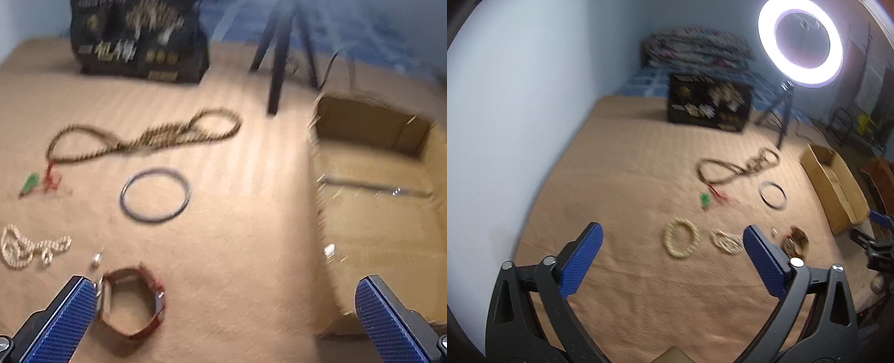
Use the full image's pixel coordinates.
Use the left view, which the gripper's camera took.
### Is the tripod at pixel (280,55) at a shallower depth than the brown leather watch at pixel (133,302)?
nope

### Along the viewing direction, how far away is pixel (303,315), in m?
0.227 m

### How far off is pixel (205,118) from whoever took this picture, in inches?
15.8 in

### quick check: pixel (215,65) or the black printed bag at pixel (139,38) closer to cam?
the black printed bag at pixel (139,38)

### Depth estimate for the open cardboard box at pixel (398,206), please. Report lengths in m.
0.301 m

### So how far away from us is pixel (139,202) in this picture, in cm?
30.2 cm

